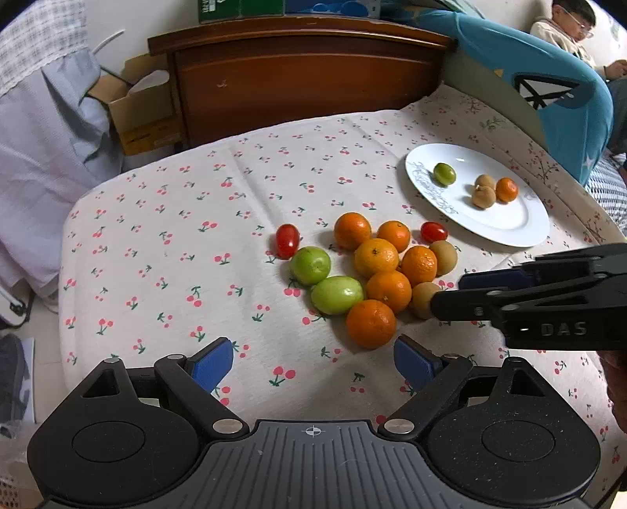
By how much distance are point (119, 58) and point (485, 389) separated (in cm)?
90.6

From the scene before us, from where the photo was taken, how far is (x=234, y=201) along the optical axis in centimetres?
27.9

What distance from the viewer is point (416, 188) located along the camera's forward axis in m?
0.314

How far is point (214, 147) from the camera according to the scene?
1.111 feet

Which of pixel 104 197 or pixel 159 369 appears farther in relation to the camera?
pixel 104 197

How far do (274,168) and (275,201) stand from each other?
0.200 feet

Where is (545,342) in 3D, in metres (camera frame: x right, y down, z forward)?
(0.099, 0.031, 0.095)

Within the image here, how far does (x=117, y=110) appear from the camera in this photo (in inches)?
15.20

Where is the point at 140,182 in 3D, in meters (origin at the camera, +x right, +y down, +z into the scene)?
(-0.208, -0.105, 0.294)

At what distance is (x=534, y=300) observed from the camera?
0.105 m

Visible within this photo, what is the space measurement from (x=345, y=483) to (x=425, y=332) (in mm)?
176

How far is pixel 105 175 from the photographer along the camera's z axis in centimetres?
45.2

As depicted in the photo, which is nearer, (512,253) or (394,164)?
(512,253)

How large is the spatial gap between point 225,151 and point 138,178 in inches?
4.50

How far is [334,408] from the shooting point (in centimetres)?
16.8

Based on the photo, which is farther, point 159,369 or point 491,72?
point 491,72

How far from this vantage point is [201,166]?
1.030 feet

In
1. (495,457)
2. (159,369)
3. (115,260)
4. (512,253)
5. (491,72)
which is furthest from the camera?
(491,72)

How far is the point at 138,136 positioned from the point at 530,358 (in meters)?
0.674

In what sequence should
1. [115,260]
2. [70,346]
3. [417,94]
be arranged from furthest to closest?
[417,94] → [115,260] → [70,346]

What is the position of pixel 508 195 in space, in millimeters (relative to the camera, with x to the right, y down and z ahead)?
(239, -92, 296)

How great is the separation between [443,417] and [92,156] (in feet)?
2.082

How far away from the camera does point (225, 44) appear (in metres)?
0.292
